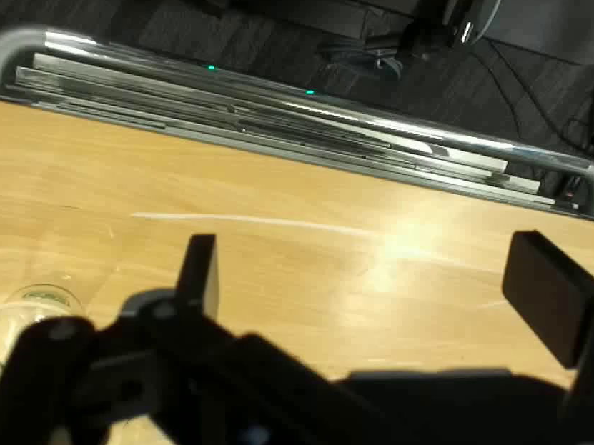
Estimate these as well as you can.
<question>Pixel [376, 328] nearer to the lens than pixel [253, 384]? Answer yes or no.</question>
<answer>No</answer>
<question>Camera distance of pixel [379, 47]?</question>
<answer>Approximately 27.7 inches</answer>
<question>Is the separation between pixel [8, 46] and the camera under 9 inches? Answer yes or no.</question>
<answer>No</answer>
<question>Determine whether pixel [3, 442] or pixel [362, 288] is closer to the camera.</question>
<answer>Pixel [3, 442]</answer>
<question>Camera-to-pixel [372, 83] range?</question>
<answer>Approximately 54.0 inches</answer>
